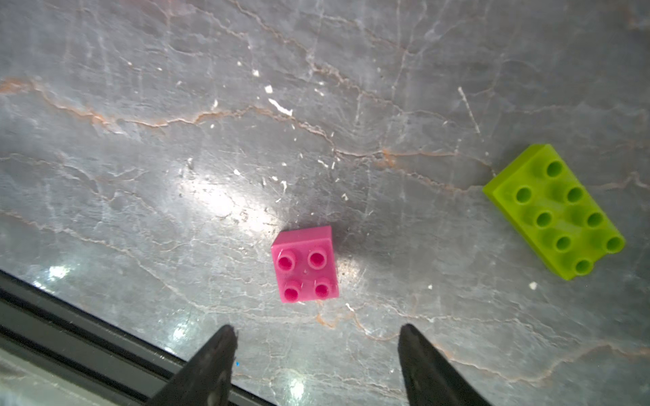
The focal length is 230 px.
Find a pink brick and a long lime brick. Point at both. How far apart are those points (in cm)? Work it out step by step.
Pink brick: at (305, 264), depth ~ 11.7 cm
Long lime brick: at (554, 210), depth ~ 11.0 cm
Gap across the image ~ 12.4 cm
Depth gap = 11.7 - 11.0 = 0.7 cm
Straight-line distance = sqrt(gap across the image**2 + depth gap**2) = sqrt(12.4**2 + 0.7**2) = 12.4 cm
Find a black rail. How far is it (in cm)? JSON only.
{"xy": [70, 337], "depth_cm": 15.9}
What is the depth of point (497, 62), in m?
0.11
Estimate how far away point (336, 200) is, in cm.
12.8
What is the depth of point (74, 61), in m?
0.12
